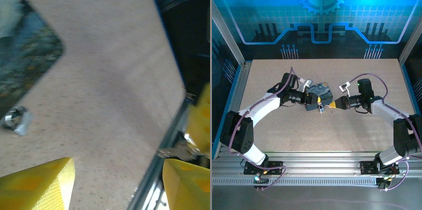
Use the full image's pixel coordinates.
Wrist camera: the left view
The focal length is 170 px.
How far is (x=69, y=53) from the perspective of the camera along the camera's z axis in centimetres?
28.9

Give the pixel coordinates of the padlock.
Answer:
[15, 120]

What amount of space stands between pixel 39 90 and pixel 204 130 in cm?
20.9

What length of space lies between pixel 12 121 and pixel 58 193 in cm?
14.3

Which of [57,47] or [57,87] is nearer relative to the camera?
[57,47]

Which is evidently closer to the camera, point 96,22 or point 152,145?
point 96,22

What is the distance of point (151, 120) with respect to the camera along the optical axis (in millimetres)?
441

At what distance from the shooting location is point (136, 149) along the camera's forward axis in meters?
0.381

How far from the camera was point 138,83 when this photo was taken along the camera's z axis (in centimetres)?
42.6

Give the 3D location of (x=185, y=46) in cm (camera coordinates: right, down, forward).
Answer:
(30.1, -22.0, 61.4)

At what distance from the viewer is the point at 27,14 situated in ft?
0.555

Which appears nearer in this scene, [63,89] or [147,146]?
[63,89]

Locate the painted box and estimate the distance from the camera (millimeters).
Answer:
[2, 57], 148 millimeters

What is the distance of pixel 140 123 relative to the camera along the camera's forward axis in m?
0.406

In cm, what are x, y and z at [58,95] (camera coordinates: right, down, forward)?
(-7.0, -1.5, 26.4)

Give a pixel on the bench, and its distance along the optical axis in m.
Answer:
(107, 87), 0.343 m

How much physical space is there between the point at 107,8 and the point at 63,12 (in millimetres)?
128

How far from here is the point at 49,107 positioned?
0.251 metres

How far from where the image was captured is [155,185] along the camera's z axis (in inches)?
16.25

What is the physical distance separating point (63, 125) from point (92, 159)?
0.080 m
